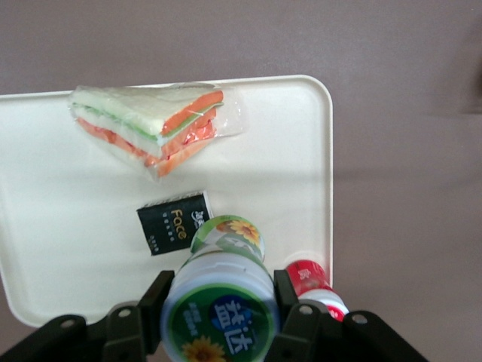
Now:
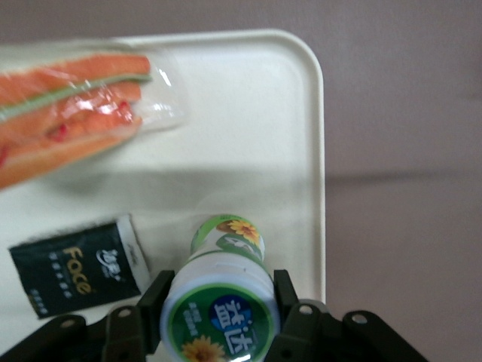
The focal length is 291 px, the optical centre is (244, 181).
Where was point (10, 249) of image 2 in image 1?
[137, 210]
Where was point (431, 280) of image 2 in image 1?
[405, 236]
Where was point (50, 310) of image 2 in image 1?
[160, 249]
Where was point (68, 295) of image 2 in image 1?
[172, 239]
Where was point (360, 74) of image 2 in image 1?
[357, 99]
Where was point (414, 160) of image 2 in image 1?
[393, 155]
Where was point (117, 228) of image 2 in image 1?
[203, 197]
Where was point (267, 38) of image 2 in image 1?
[297, 78]
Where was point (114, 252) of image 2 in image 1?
[202, 212]
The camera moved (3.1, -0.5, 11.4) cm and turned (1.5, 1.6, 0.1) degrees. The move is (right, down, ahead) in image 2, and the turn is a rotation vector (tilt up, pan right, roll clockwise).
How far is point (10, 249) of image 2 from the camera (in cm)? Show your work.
In image 1: (137, 210)
Lens distortion: small
Without the rotation = (137, 210) rotated by (-1.5, -1.6, -0.1) degrees = (127, 218)
Disparity in x = 127 - 10 = 117 px
Pixels from centre = 127 - 244 = -117 px
Depth = (focal length * move right - pixels from centre * move ahead) / disparity = (291 * 3.1 - (-117) * 11.4) / 117 = (902.1 - (-1333.8)) / 117 = 2235.9 / 117 = 19.1 cm
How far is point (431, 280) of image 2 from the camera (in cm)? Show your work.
In image 1: (405, 236)
Lens distortion: small
Without the rotation = (405, 236) rotated by (-1.5, -1.6, -0.1) degrees = (395, 243)
Disparity in y = 243 - 280 = -37 px
Pixels from centre = 243 - 181 = 62 px
Depth = (focal length * move down - pixels from centre * move ahead) / disparity = (291 * (-0.5) - 62 * 11.4) / (-37) = (-145.5 - 706.8) / (-37) = -852.3 / (-37) = 23.0 cm
